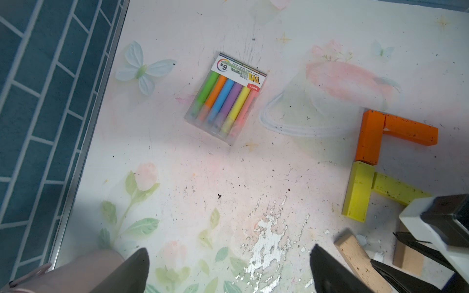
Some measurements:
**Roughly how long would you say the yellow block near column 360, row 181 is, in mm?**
It measures roughly 90 mm.

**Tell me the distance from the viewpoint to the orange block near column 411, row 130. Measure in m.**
About 0.288 m from the camera.

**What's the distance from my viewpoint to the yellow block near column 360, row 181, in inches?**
It's roughly 10.7 in from the lens.

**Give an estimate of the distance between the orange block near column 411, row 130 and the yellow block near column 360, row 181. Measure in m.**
Roughly 0.131 m in a straight line.

